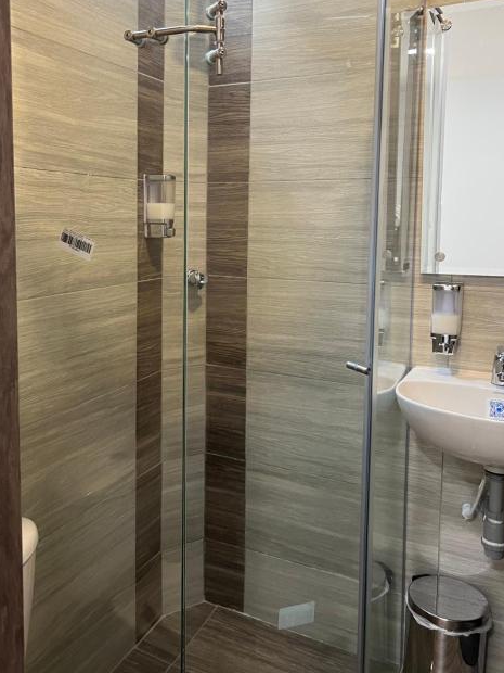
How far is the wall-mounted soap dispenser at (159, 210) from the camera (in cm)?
163.2
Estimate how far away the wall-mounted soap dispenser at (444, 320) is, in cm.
181.2
